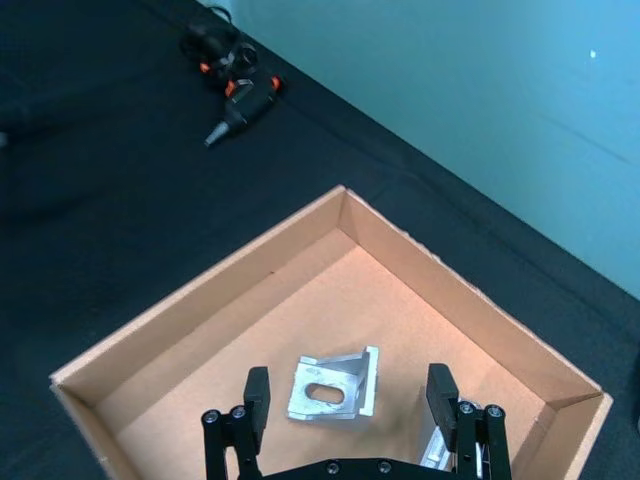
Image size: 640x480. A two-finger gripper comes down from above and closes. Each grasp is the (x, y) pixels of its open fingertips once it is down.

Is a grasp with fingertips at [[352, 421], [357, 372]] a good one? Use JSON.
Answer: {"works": false, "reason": "too_narrow"}

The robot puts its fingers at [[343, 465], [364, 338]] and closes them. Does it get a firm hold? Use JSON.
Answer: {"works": true}

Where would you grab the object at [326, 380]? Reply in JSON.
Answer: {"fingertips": [[334, 456], [345, 340]]}

